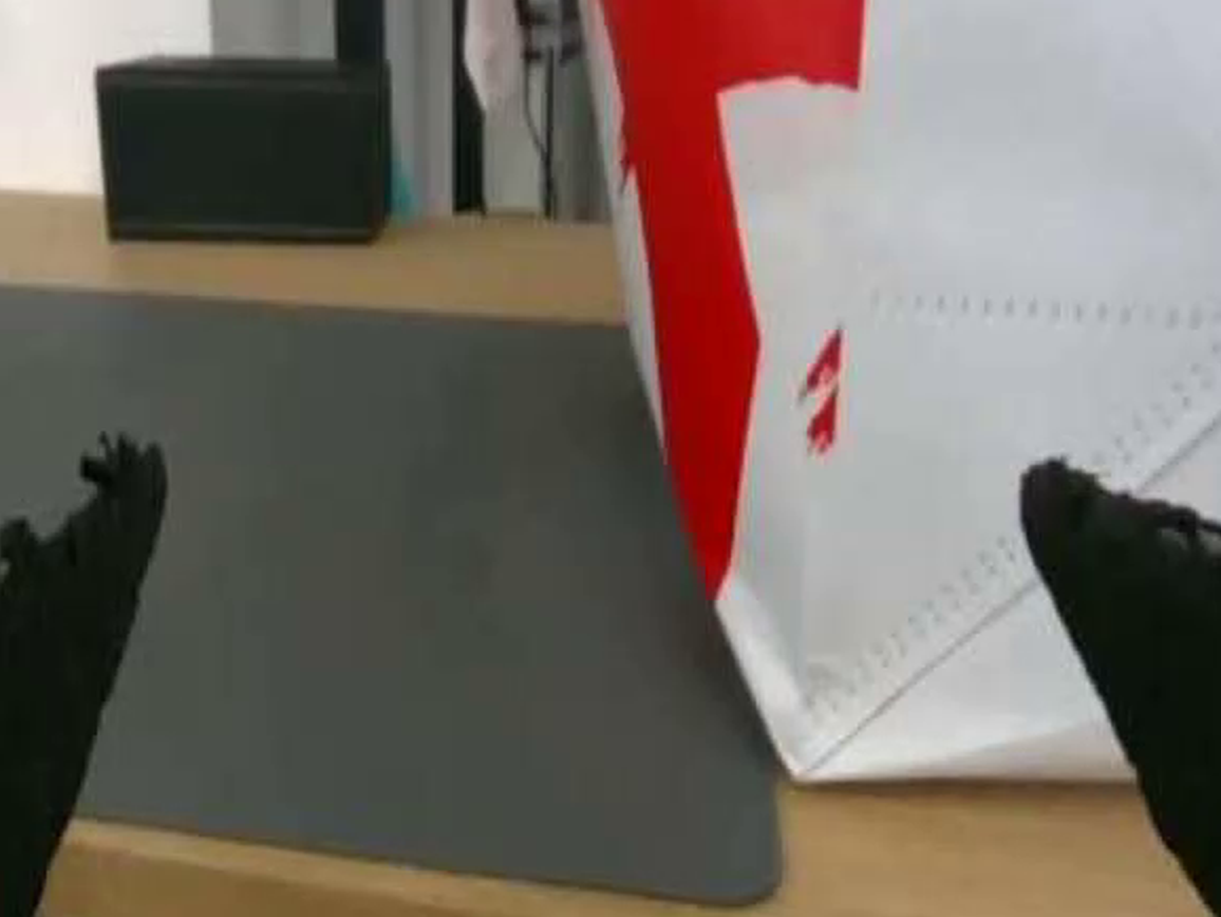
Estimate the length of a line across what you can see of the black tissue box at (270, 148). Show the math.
Physical span: about 20.9 cm
Opposite edges: (102, 148), (389, 148)
Span in pixels = 389 - 102 = 287 px
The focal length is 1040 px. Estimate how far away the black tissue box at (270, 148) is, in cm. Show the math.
Distance = focal length * physical span / span in pixels = 1040 * 20.9 / 287 = 75.7 cm
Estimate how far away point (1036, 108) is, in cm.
21.8
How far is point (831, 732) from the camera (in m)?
0.244
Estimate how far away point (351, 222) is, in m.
0.760
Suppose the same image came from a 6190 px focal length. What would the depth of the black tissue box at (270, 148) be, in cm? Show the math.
Distance = focal length * physical span / span in pixels = 6190 * 20.9 / 287 = 450.8 cm
